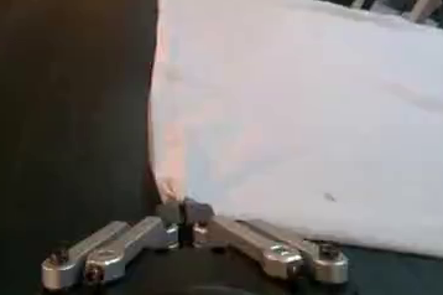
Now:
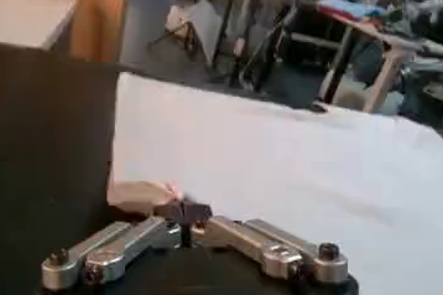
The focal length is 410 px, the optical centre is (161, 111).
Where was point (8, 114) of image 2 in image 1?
[29, 17]
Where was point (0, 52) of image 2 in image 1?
out of view
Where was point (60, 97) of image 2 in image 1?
[88, 0]
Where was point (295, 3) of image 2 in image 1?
out of view
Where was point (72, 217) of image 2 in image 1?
[119, 133]
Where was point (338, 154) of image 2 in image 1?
[416, 68]
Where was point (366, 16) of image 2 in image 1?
out of view
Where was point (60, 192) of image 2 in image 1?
[101, 104]
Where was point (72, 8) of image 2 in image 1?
out of view
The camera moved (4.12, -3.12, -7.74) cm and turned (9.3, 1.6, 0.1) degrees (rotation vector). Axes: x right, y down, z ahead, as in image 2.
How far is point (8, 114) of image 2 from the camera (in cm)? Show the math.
Same point in image 1: (29, 17)
Lens distortion: small
Without the rotation = (29, 17) rotated by (-9.3, -1.6, -0.1) degrees = (19, 85)
Disparity in y = 85 - 114 = -29 px
Pixels from centre = 85 - 111 = -26 px
Depth = (focal length * move down - pixels from centre * move ahead) / disparity = (410 * (-3.12) - (-26) * (-7.74)) / (-29) = (-1279.2 - 201.24) / (-29) = -1480.44 / (-29) = 51.0 cm
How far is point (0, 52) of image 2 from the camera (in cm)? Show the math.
Same point in image 1: out of view, so can't triangulate
Estimated depth: about 66.4 cm
